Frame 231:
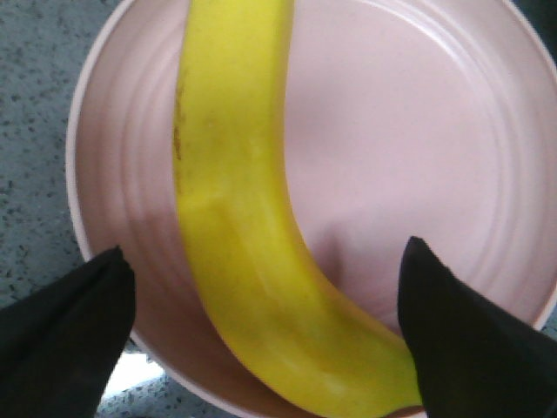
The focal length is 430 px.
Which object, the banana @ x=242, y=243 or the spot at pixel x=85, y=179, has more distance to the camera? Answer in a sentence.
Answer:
In this photo, of the banana @ x=242, y=243 and the spot at pixel x=85, y=179, the more distant one is the spot at pixel x=85, y=179.
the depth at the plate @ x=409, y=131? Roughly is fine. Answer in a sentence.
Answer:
Relative to the camera, the plate @ x=409, y=131 sits at a depth of 7 inches.
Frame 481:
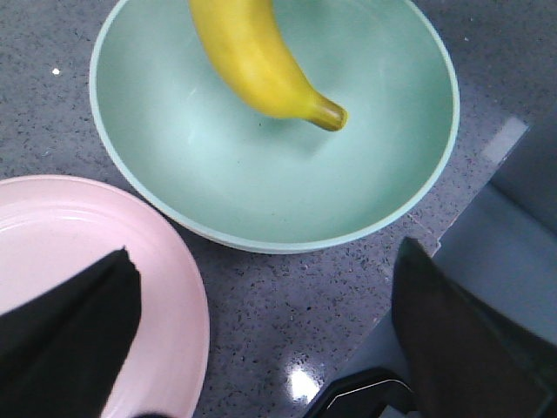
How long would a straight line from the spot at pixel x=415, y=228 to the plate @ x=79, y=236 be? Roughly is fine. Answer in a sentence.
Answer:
From the spot at pixel x=415, y=228 to the plate @ x=79, y=236 it is 9 inches.
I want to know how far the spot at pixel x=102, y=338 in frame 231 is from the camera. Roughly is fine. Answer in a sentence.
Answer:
From where the picture was taken, the spot at pixel x=102, y=338 in frame 231 is about 4 inches away.
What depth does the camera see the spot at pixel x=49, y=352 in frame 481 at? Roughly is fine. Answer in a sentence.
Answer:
Seen from the camera, the spot at pixel x=49, y=352 in frame 481 lies at a depth of 3 inches.
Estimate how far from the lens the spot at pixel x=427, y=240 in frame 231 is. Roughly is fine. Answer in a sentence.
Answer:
The range from the camera to the spot at pixel x=427, y=240 in frame 231 is 7 inches.
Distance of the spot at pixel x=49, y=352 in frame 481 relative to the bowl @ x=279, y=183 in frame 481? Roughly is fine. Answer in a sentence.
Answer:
A string stretched from the bowl @ x=279, y=183 in frame 481 to the spot at pixel x=49, y=352 in frame 481 would measure 9 inches.
